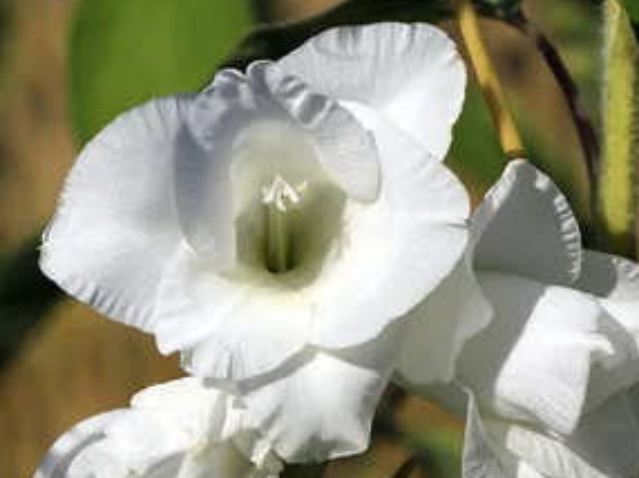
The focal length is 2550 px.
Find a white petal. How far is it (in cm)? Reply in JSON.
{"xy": [392, 244], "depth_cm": 47.9}
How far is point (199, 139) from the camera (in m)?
0.480
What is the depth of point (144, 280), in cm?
48.6
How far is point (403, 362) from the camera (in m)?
0.489
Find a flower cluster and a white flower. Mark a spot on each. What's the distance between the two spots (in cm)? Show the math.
Flower cluster: pixel (331, 318), depth: about 47.6 cm
White flower: pixel (278, 224), depth: about 51.2 cm
Gap in the image plane: about 2.0 cm
Depth gap = 51.2 - 47.6 = 3.6 cm
Total distance = sqrt(gap in the image plane^2 + depth gap^2) = sqrt(2.0^2 + 3.6^2) = 4.1 cm
